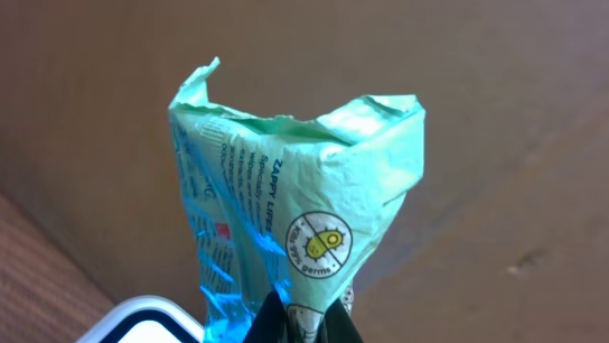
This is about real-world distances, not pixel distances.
Between the spot at pixel <500, 276> and the spot at pixel <429, 31>, the distance is 13.1 centimetres.
A straight line from the spot at pixel <254, 56> to the spot at pixel <161, 64> would be 6.2 centimetres long.
The Euclidean distance from the spot at pixel <249, 206> to the spot at pixel <48, 7> measures 24.8 centimetres.
Between the spot at pixel <48, 7> and the spot at pixel <429, 31>, the one that comes first in depth is the spot at pixel <429, 31>.
In camera coordinates, the spot at pixel <500, 276> has a depth of 18.8 centimetres.
